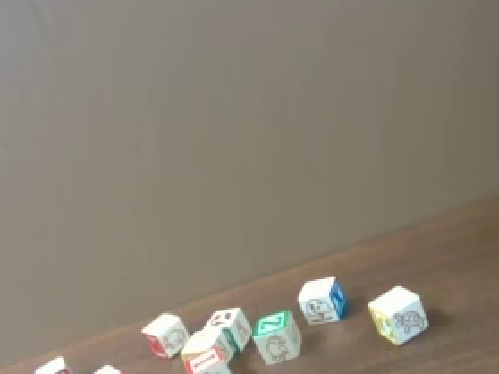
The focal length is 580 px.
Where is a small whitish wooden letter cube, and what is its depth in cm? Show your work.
Position in the image: (396, 308)
Endpoints: (386, 294), (412, 337)
Span in the image = √((412 − 386)² + (337 − 294)²) = 50 px
Real span ≈ 3.9 cm
Depth = focal length × real span ÷ span in the image = 580 × 3.9 ÷ 50 = 45.2 cm
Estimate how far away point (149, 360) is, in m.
0.58
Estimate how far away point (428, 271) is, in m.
0.53
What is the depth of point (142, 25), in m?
0.55
